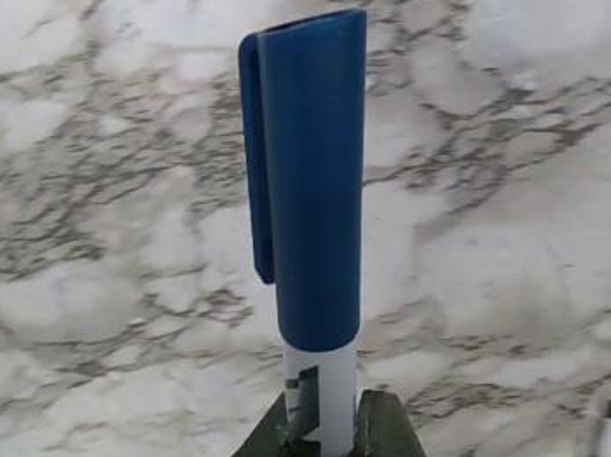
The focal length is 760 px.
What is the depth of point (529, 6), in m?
0.188
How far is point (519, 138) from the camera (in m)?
0.199
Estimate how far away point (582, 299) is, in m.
0.216
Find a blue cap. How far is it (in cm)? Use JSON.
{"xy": [302, 60], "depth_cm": 7.8}
